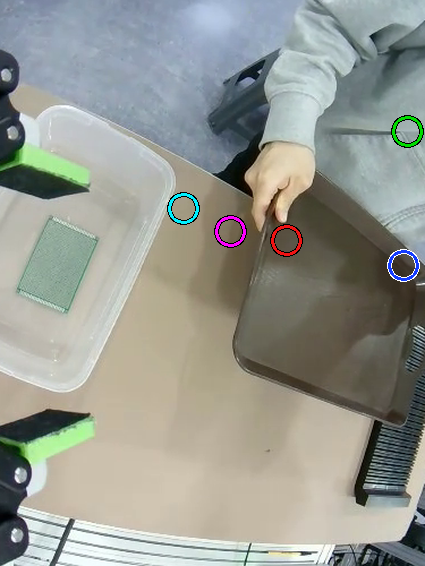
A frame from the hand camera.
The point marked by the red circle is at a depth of 55.6 cm.
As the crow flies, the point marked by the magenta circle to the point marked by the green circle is 32.4 cm.
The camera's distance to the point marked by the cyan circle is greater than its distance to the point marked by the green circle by 11.3 cm.
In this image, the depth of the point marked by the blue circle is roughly 67.4 cm.
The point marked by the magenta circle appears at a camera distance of 67.2 cm.
